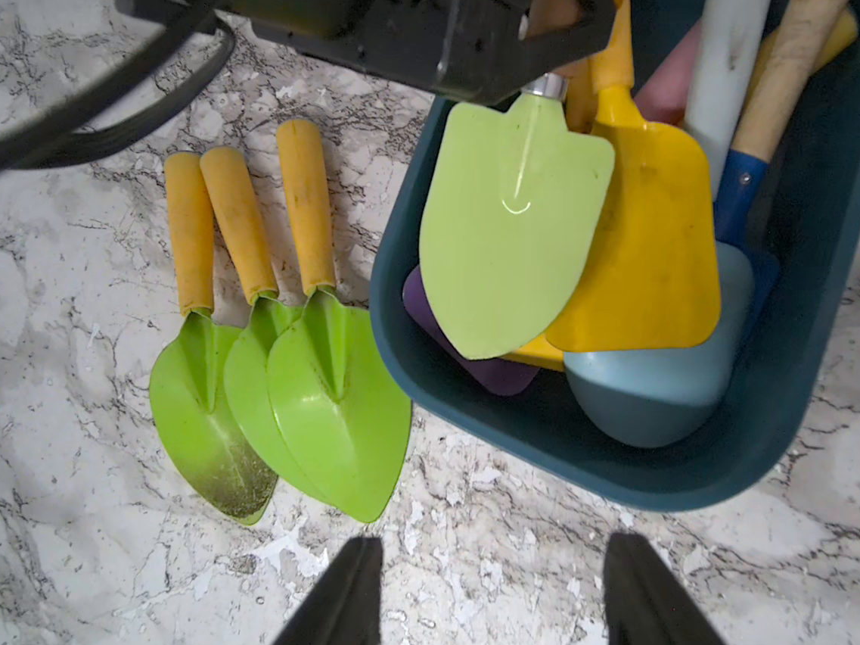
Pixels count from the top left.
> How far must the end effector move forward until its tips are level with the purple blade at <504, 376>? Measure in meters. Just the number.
0.125
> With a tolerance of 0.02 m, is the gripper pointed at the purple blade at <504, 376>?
No
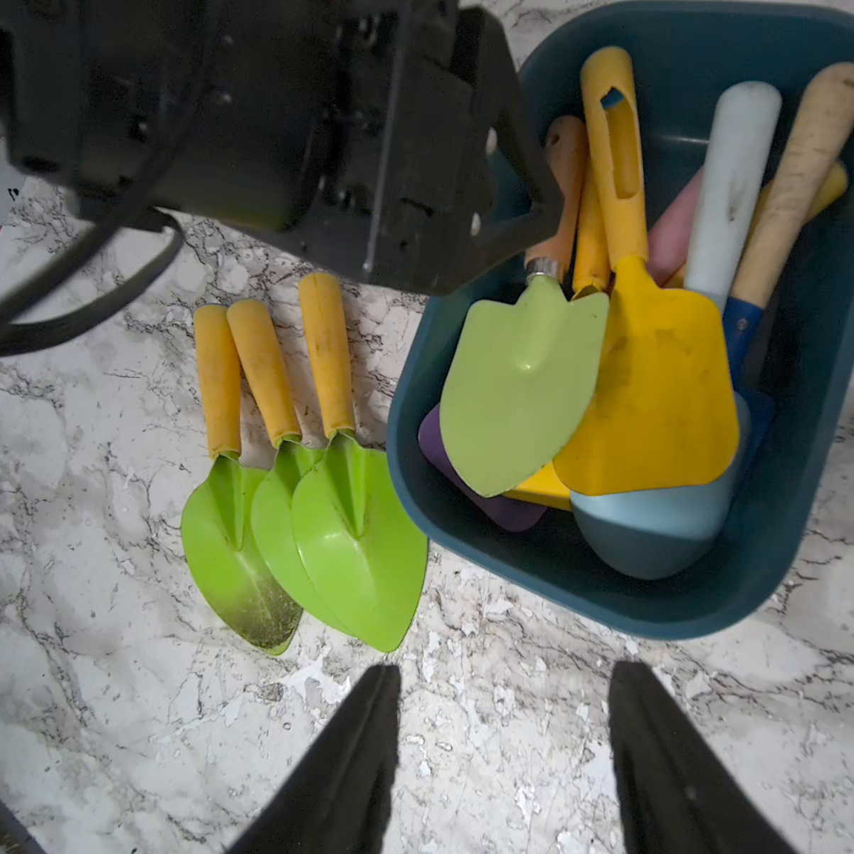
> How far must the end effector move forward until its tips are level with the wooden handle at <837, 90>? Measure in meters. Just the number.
0.157
